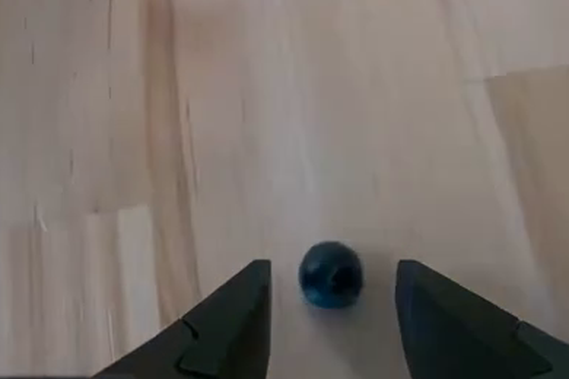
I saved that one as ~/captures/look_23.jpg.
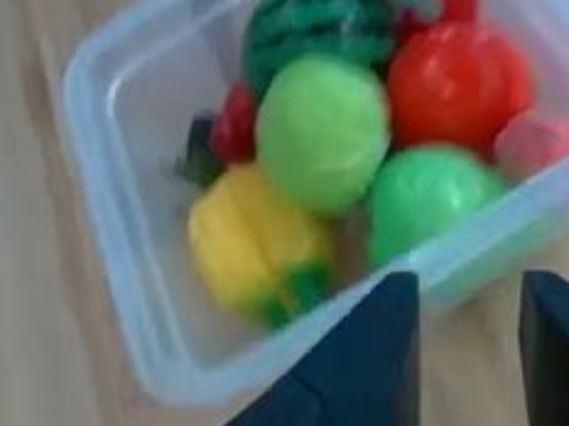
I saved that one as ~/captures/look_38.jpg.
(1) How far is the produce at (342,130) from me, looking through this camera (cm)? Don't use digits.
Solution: twenty-six centimetres
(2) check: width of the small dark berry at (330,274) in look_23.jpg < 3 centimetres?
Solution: yep
